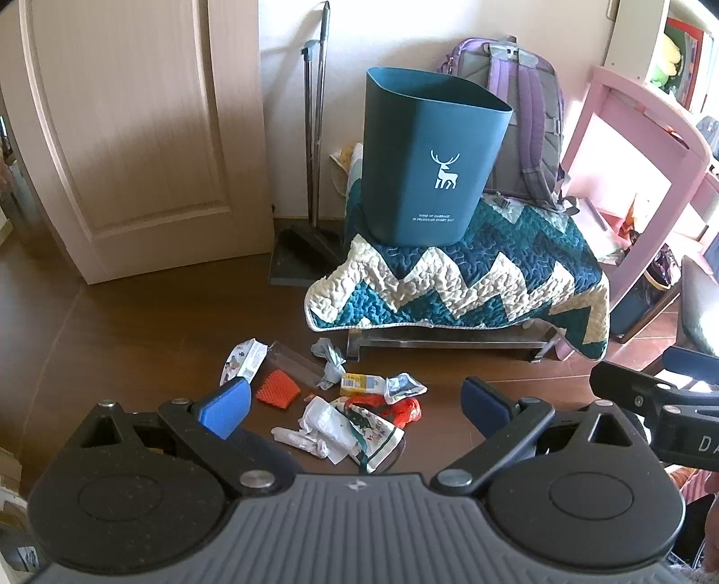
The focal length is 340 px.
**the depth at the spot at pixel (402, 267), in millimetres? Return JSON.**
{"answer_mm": 614}

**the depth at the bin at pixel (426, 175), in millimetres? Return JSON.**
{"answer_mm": 494}

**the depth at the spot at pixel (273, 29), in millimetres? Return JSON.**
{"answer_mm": 653}

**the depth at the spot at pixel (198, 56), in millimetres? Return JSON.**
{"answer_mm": 588}

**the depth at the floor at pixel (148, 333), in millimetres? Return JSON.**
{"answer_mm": 918}

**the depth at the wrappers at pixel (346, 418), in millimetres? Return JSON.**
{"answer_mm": 760}

